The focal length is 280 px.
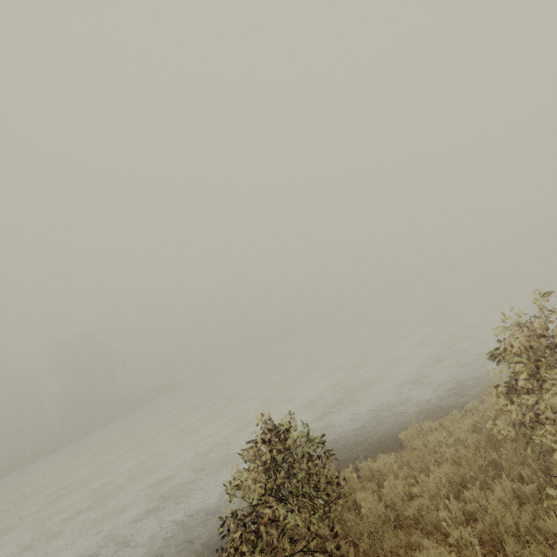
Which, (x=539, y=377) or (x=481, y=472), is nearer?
(x=539, y=377)

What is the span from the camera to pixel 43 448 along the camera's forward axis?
33281 millimetres

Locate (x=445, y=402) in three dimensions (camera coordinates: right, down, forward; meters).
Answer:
(5.30, 3.95, 8.86)

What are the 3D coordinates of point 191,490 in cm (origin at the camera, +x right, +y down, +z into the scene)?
(-319, 773, 1016)

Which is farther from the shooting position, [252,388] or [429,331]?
[252,388]

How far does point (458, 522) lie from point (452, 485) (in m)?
0.79

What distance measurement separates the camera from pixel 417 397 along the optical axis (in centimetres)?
1001

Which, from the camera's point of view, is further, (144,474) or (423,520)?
(144,474)

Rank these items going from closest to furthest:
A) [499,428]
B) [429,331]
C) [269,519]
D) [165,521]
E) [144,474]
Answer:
1. [269,519]
2. [499,428]
3. [165,521]
4. [144,474]
5. [429,331]

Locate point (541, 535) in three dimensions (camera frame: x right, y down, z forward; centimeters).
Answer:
(377, 369, 399)

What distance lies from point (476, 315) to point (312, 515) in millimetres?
18425

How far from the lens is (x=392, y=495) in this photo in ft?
18.4

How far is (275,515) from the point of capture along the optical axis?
502cm

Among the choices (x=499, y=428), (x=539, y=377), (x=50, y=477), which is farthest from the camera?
(x=50, y=477)

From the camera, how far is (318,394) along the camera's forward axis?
15.1 m

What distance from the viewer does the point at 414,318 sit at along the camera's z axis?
2592 centimetres

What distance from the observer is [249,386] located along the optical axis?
2509cm

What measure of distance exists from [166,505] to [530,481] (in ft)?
35.0

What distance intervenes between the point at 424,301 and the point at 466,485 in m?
31.6

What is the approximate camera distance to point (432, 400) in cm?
931
